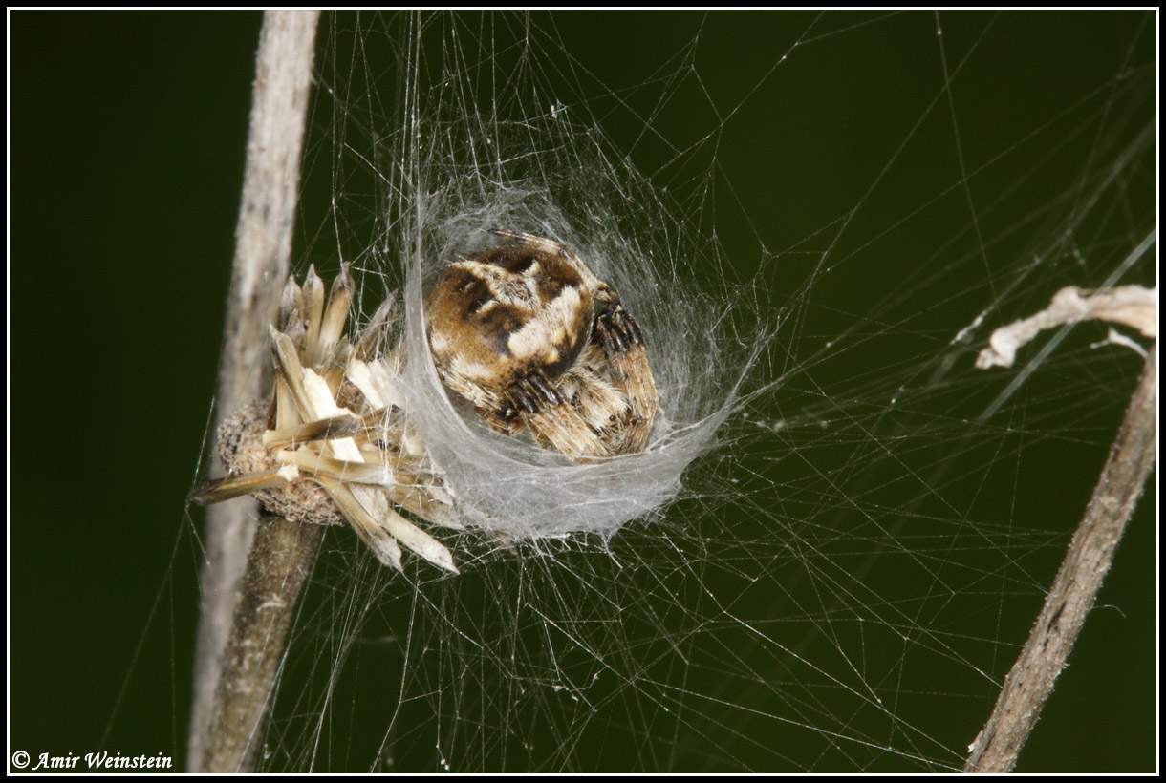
the brown spider located at (542, 349) depth estimate = 2.9cm
distance between the dry plant stem located at (252, 313) and the brown spider located at (542, 349) = 1.1cm
